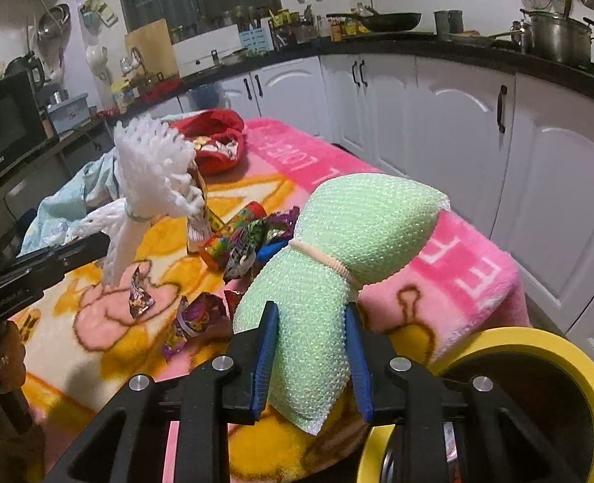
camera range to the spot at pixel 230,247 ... 29.5 centimetres
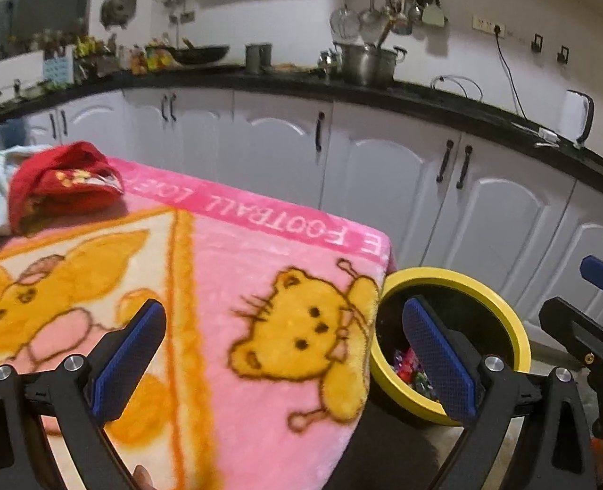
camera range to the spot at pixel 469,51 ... 88.1 centimetres
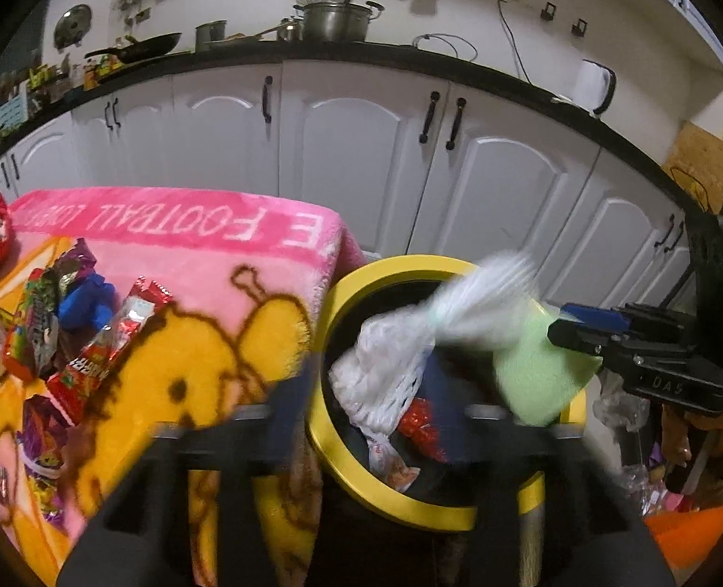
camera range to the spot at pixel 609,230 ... 56.2 centimetres
